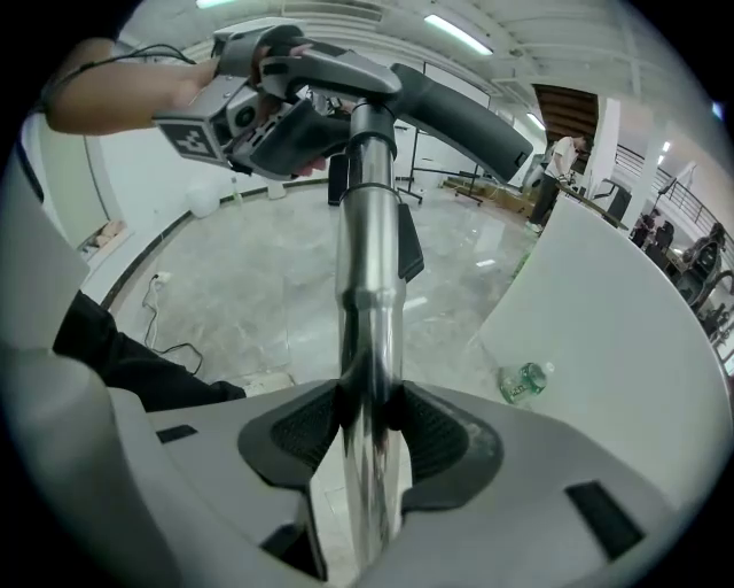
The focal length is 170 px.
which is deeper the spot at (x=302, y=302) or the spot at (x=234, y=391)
The spot at (x=302, y=302)
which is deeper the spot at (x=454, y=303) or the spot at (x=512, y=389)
The spot at (x=454, y=303)
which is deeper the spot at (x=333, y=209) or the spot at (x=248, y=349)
The spot at (x=333, y=209)
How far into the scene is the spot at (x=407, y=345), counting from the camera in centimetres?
62.5 cm
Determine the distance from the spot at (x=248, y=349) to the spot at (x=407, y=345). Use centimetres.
60.9 cm
